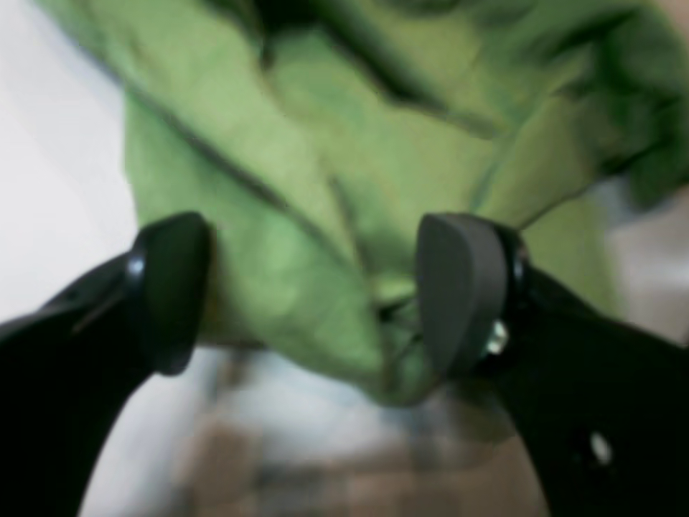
The depth of the spot at pixel (19, 110) is 11.4 cm.
Of the spot at pixel (371, 437) and the spot at pixel (0, 156), the one farther from the camera is the spot at pixel (371, 437).
From the lens, the spot at pixel (240, 487) is about 13.3 cm away.
The distance from the camera to the spot at pixel (176, 428) is 12.6 cm.
